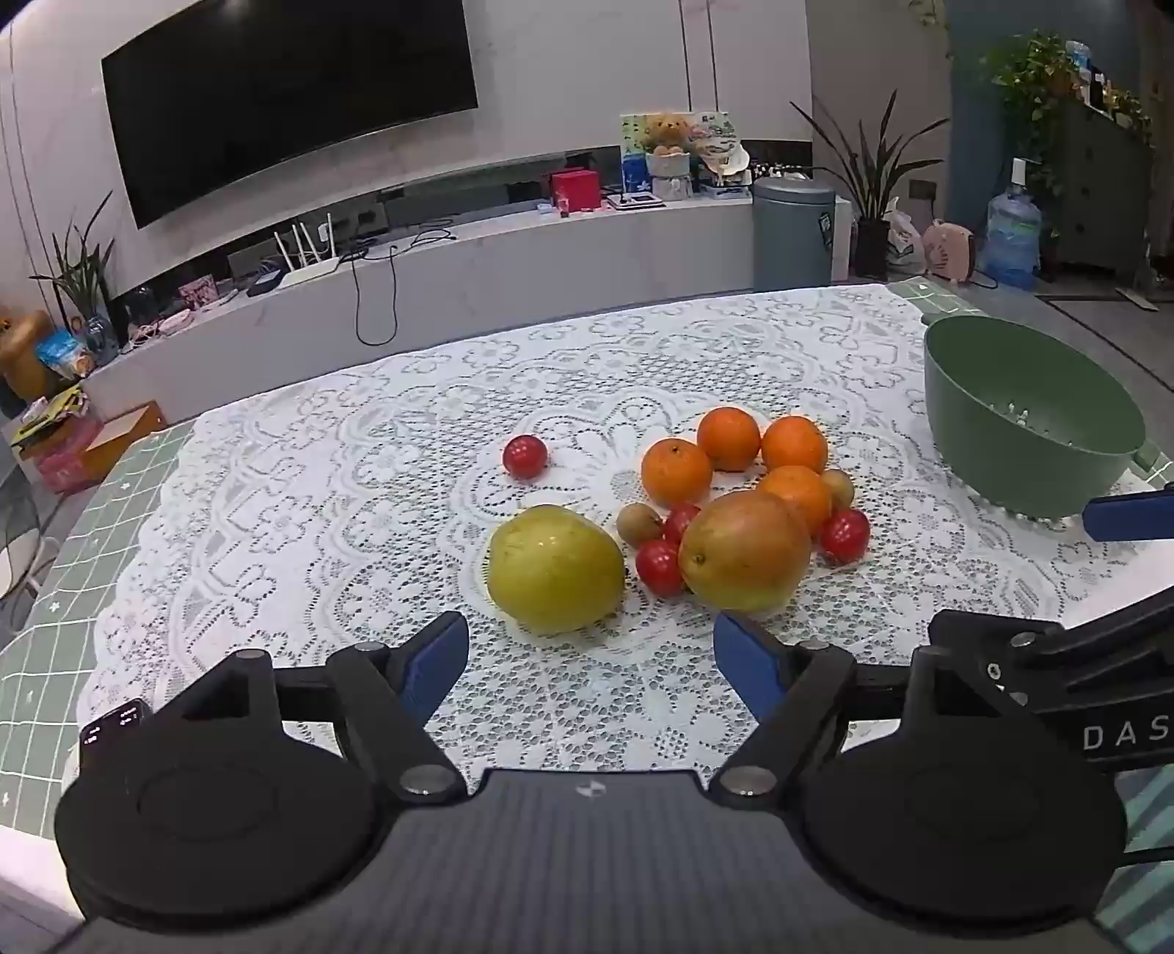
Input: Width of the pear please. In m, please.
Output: 0.068
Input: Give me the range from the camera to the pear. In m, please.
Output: 0.257
